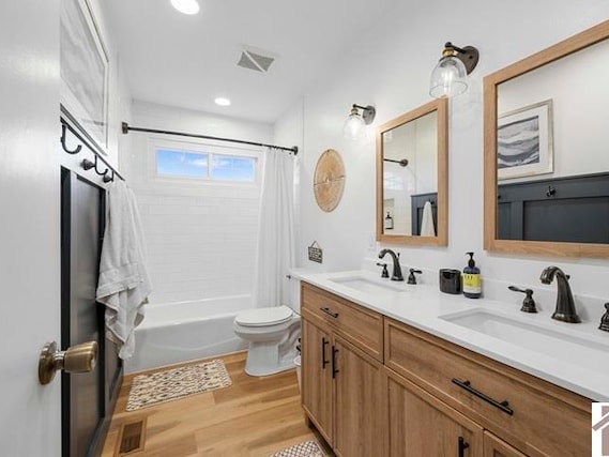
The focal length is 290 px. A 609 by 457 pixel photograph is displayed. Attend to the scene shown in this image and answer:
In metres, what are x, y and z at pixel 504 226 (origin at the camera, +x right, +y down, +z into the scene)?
(0.84, -0.01, 1.19)

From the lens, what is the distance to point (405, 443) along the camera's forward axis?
102 centimetres

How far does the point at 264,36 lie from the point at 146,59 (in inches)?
41.0

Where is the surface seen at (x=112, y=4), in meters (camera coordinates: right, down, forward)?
(-1.16, -1.36, 1.83)

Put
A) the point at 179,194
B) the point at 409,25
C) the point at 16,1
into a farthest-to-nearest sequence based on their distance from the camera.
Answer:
the point at 179,194
the point at 409,25
the point at 16,1

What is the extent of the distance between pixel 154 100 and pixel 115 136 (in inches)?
47.7

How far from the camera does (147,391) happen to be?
7.41 feet

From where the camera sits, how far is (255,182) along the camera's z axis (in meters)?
3.83

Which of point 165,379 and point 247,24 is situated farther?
point 165,379

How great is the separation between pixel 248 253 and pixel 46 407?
3166 millimetres

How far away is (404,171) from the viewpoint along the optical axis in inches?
67.9

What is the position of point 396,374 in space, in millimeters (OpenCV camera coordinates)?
(347, 544, 1075)

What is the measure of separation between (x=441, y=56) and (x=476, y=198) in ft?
2.45

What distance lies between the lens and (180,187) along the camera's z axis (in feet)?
11.3

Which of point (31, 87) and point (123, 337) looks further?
point (123, 337)

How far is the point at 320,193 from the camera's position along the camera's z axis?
2.64 meters

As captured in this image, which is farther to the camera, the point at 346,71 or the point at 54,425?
the point at 346,71

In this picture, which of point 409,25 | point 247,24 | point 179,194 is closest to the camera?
point 409,25

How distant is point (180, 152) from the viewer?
137 inches

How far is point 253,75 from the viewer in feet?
8.62

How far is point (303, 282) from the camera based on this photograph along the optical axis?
72.3 inches

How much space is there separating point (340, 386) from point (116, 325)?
129cm

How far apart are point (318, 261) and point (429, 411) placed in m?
1.82
